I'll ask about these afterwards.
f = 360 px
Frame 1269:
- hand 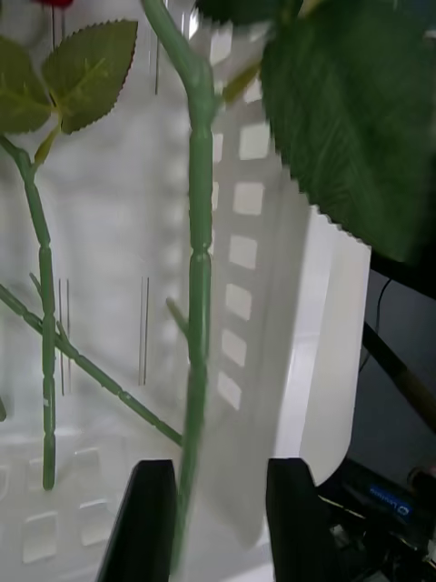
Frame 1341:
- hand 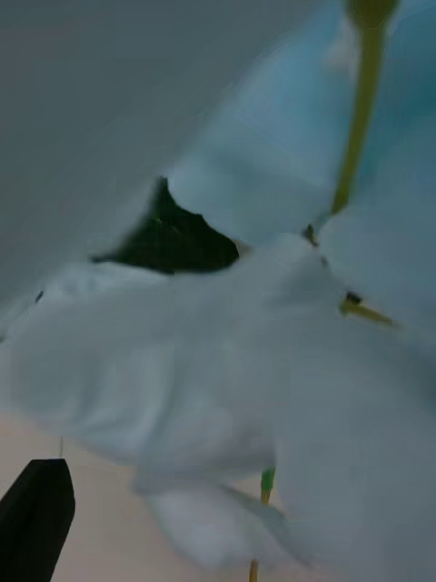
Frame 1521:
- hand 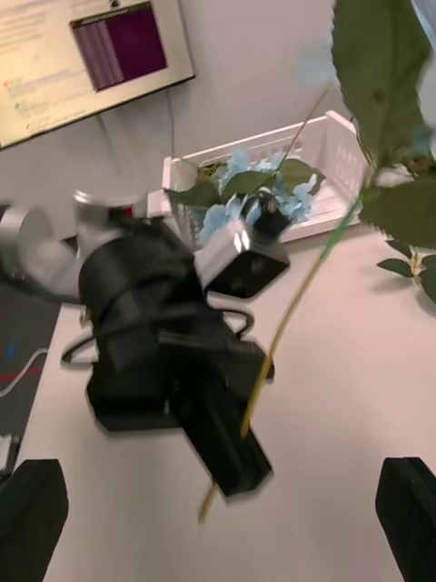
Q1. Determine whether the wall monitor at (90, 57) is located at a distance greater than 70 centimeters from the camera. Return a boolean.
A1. true

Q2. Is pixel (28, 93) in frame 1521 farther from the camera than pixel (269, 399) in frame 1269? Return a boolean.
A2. true

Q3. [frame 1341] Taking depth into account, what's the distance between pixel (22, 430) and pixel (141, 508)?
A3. 6.5 centimeters

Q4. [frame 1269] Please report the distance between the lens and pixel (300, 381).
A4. 16.1 centimeters

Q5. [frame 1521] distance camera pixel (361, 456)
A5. 34.4 centimeters

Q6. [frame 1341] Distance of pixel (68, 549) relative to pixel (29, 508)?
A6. 11.8 centimeters

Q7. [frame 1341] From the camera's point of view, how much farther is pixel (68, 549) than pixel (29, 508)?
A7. 8.8 centimeters

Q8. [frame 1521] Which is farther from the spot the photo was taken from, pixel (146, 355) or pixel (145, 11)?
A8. pixel (145, 11)

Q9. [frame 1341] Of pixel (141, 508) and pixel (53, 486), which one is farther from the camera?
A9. pixel (141, 508)

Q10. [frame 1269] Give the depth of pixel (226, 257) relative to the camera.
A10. 19.6 centimeters

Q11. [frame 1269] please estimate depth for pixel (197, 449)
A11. 23.0 centimeters

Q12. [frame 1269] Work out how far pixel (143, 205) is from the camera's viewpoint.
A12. 21.5 centimeters

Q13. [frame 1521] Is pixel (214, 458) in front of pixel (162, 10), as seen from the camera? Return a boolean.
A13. true

